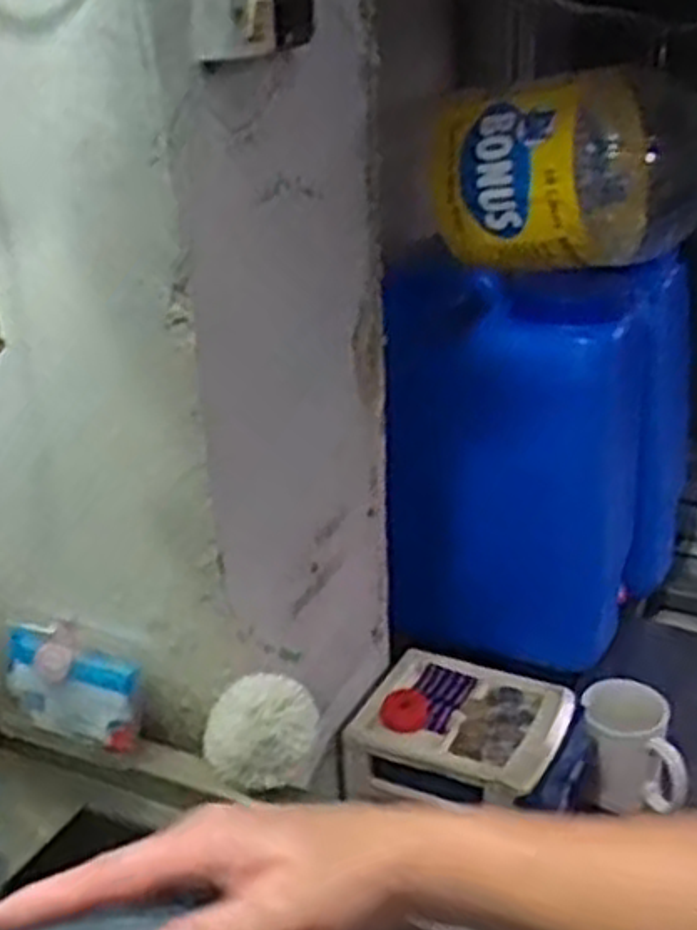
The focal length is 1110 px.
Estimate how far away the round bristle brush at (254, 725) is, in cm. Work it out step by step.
Opposite edges: (260, 671), (260, 793)
Real size across the line of sight ≈ 7.8 cm
Size in pixels = 793 - 671 = 122 px
Depth = focal length × real size / size in pixels = 1110 × 7.8 / 122 = 71.0 cm
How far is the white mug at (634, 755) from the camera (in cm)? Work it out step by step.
Opposite edges: (626, 678), (626, 815)
Real size across the line of sight ≈ 12.6 cm
Size in pixels = 815 - 678 = 137 px
Depth = focal length × real size / size in pixels = 1110 × 12.6 / 137 = 102.1 cm
